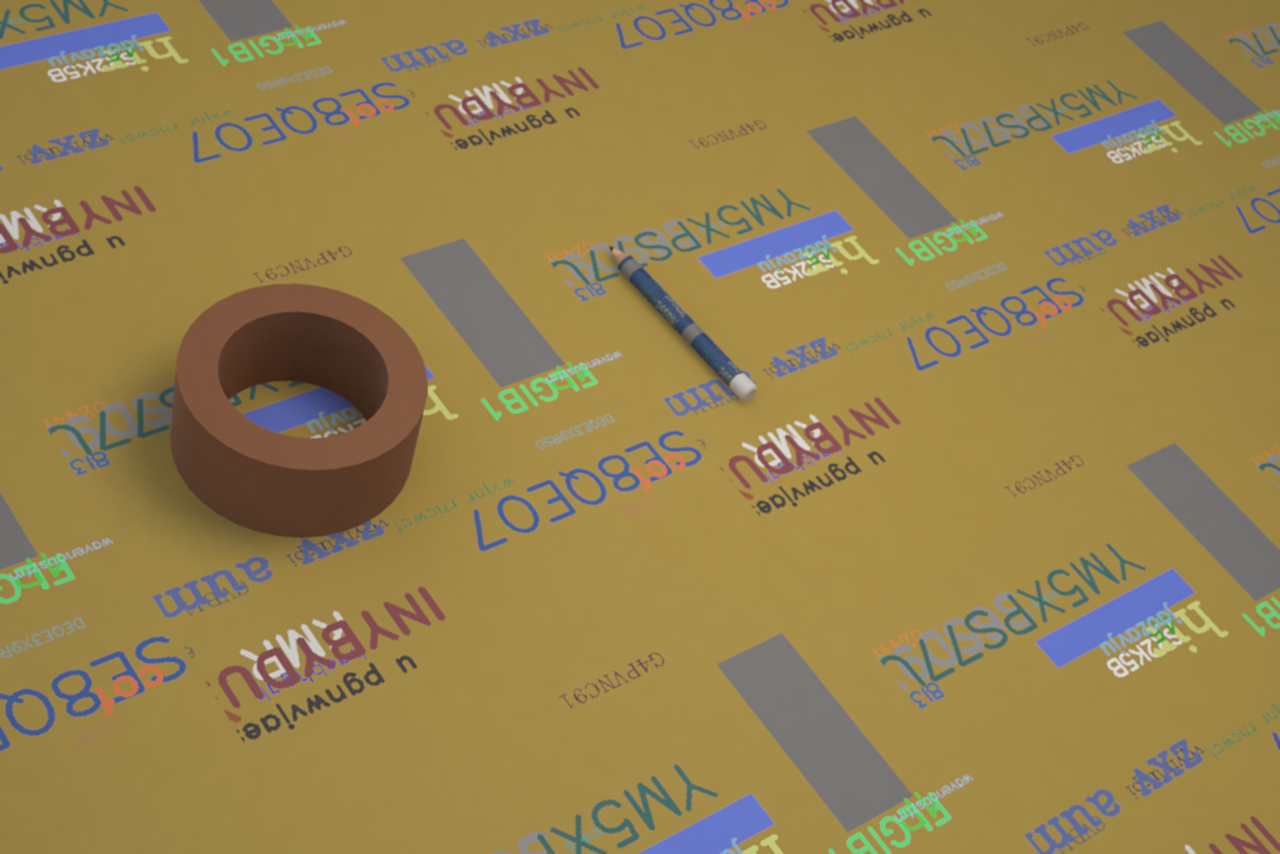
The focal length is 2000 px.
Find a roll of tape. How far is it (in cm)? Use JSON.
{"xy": [285, 467], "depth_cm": 86.0}
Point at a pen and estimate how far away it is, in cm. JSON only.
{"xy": [685, 326], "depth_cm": 103.0}
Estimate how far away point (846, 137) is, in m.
1.179
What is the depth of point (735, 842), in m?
0.846
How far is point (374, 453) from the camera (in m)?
0.876
